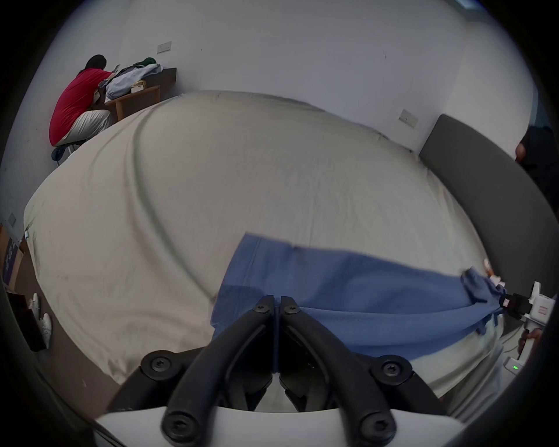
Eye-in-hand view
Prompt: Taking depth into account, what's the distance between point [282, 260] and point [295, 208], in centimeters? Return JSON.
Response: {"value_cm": 10.0}

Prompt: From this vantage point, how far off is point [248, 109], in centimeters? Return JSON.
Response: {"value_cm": 62.6}

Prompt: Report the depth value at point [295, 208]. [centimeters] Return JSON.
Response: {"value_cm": 25.8}

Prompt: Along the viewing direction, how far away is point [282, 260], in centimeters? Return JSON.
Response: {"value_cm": 18.7}

